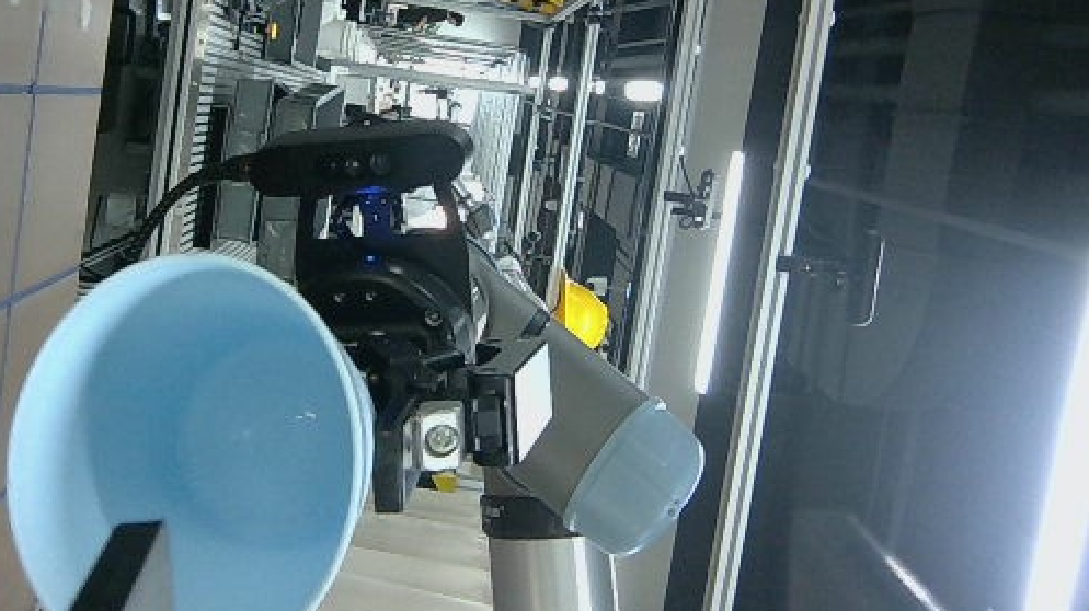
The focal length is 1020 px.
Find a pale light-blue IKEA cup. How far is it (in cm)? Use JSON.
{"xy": [193, 399], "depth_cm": 23.0}
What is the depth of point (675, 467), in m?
0.47
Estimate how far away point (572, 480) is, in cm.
46.5
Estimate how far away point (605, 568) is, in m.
0.54
